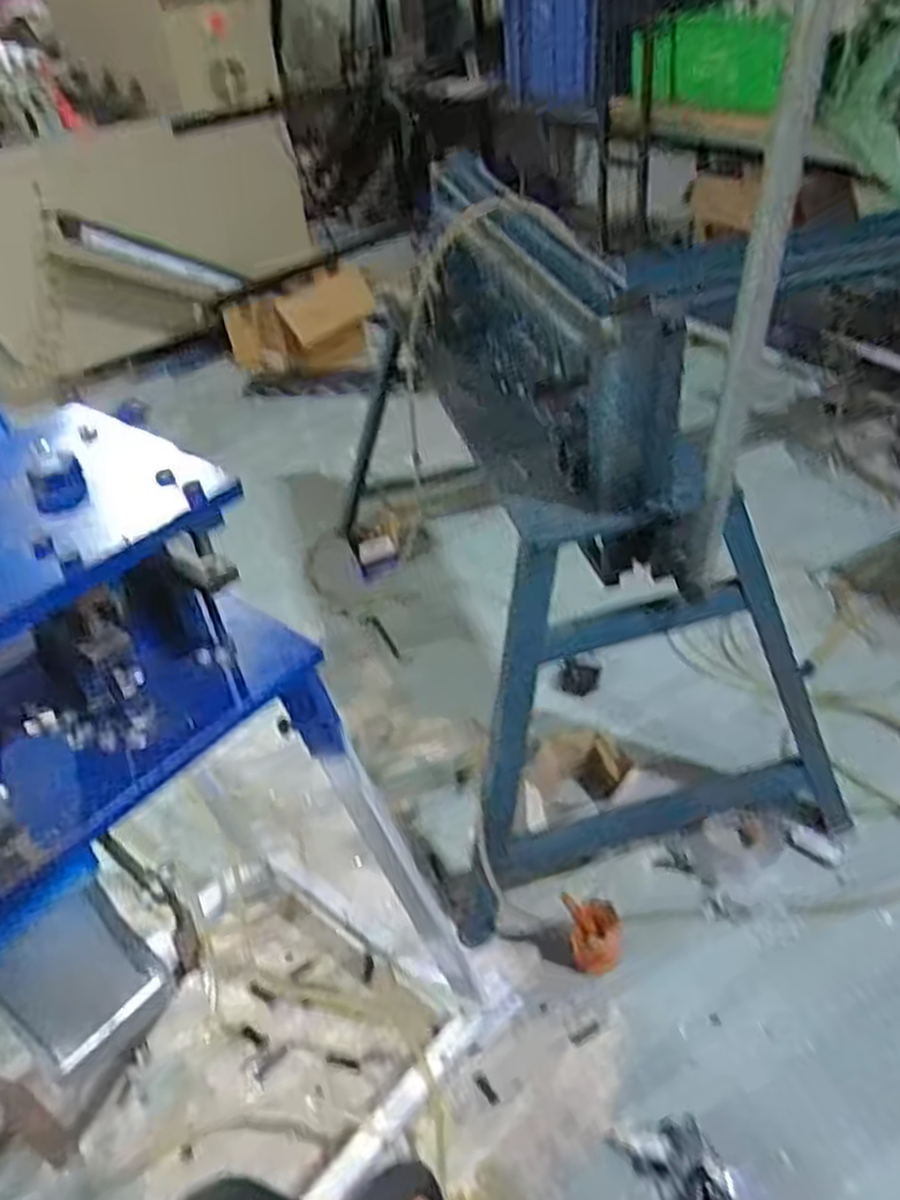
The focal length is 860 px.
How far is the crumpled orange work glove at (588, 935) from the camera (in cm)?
118.8
